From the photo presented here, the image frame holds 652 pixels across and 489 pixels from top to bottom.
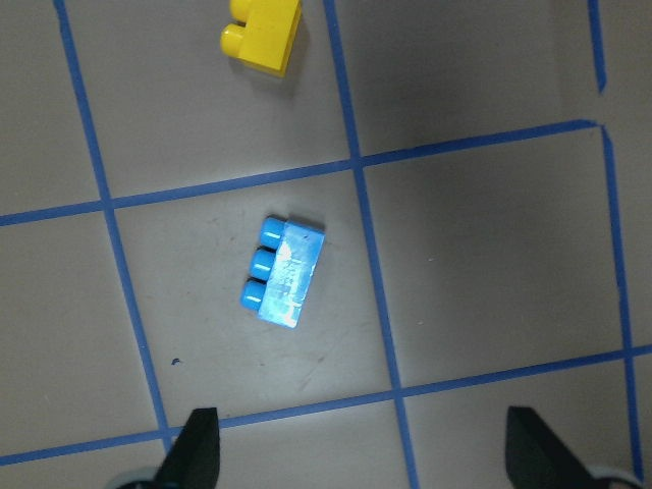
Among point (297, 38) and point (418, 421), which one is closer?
point (297, 38)

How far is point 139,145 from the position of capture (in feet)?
1.44

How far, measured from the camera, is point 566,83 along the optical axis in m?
0.44

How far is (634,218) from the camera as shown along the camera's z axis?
1.513 feet

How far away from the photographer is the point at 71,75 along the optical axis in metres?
0.43

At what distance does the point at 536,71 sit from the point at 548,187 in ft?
0.36

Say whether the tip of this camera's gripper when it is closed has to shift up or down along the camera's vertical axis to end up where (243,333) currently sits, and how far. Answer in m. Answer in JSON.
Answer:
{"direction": "down", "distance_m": 0.029}

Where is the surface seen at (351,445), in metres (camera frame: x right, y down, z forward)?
(0.024, 0.205, 0.487)

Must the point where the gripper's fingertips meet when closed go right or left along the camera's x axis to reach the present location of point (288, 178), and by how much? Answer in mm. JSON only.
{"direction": "left", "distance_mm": 50}

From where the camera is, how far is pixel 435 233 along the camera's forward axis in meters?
0.46

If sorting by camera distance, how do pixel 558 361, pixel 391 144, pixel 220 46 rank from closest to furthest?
pixel 220 46, pixel 391 144, pixel 558 361

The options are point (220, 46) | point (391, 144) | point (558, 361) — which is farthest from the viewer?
point (558, 361)

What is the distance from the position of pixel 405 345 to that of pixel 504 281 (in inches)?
4.58

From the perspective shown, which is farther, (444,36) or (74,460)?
(74,460)

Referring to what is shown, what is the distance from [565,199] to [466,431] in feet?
0.83

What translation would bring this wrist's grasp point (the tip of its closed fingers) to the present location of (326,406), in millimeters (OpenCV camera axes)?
(-15, 106, 320)

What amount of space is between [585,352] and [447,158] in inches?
9.62

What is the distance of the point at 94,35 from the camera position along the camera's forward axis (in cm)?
42.4

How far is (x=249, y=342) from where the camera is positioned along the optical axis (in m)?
0.47

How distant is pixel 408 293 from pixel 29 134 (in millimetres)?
386

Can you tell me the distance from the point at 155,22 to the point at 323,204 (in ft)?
0.73

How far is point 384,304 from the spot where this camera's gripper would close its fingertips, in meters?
0.31

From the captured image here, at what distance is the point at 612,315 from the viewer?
1.557ft

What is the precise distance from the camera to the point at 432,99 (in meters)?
0.44

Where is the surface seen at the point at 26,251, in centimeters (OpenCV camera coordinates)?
(-28.8, 0.4, 45.0)

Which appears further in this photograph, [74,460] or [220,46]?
[74,460]

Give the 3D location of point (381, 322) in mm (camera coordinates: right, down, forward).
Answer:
(52, 75, 469)
